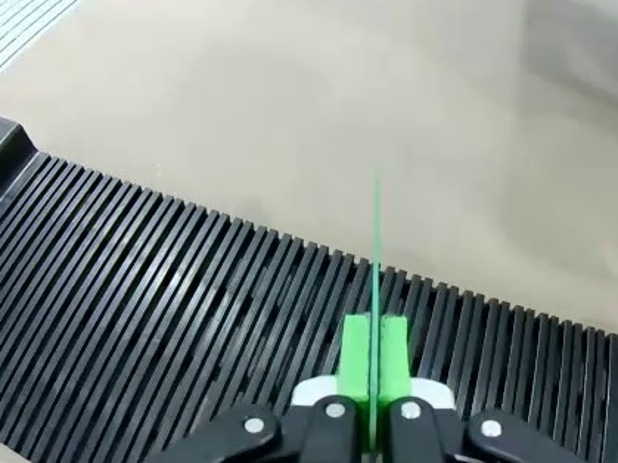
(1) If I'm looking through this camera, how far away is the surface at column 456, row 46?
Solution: Approximately 46.8 centimetres.
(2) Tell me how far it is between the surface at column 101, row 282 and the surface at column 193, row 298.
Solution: I get 5.6 centimetres.
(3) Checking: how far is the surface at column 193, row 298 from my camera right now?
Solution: The camera is 28.1 centimetres from the surface at column 193, row 298.
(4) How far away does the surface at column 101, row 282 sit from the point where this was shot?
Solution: Maybe 28.4 centimetres.
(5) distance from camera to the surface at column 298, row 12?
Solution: That's 48.7 centimetres.
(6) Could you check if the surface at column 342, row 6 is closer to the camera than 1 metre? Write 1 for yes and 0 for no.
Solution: 1
